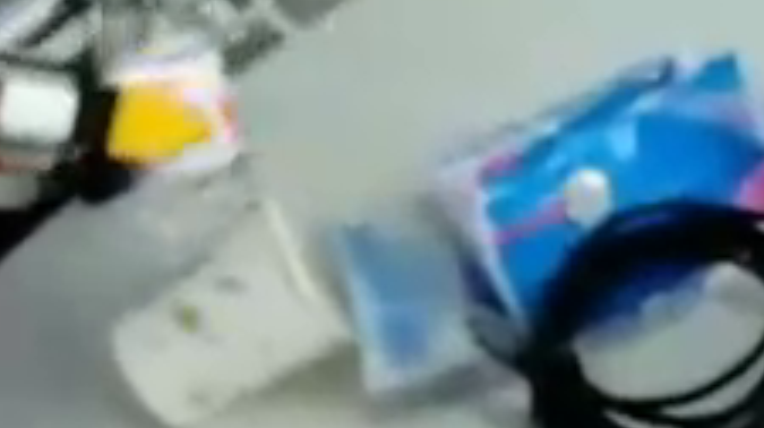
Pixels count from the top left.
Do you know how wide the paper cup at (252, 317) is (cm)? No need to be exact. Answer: Best guess: 5 cm.
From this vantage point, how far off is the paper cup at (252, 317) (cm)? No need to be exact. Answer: Maybe 25 cm.
